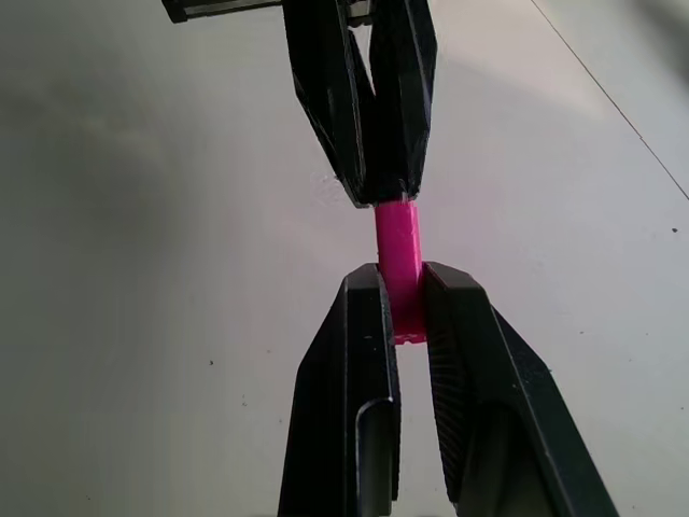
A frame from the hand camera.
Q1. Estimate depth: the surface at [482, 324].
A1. 70 mm

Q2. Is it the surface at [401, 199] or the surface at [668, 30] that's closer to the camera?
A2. The surface at [401, 199]

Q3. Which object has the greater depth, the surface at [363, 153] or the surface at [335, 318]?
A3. The surface at [363, 153]

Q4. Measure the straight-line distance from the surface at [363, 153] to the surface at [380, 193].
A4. 11 mm

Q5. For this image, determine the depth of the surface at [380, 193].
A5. 100 mm

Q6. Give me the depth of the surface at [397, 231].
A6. 96 mm

